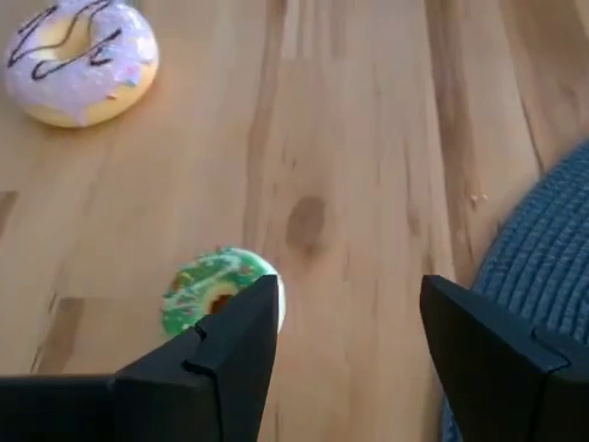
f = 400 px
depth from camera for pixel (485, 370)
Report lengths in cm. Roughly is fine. Close to 7 centimeters.
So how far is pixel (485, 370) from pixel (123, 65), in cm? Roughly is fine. Straight line: 22 centimeters.
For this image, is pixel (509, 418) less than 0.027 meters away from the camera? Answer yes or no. No.
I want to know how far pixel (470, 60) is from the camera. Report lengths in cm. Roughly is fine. Roughly 22 centimeters from the viewpoint.
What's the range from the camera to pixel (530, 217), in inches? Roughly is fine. Close to 7 inches.
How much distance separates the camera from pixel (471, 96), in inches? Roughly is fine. 8 inches, roughly.
